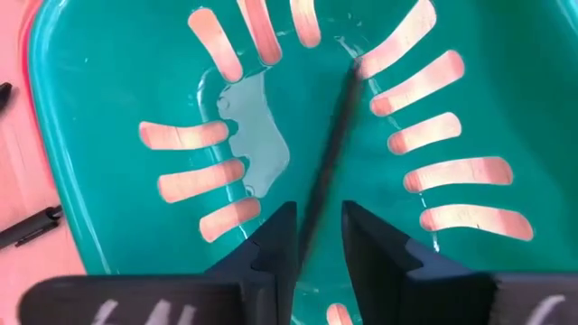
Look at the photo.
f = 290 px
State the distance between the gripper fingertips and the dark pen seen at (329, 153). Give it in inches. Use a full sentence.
The gap between the jaw tips and the dark pen seen at (329, 153) is about 3.3 inches.
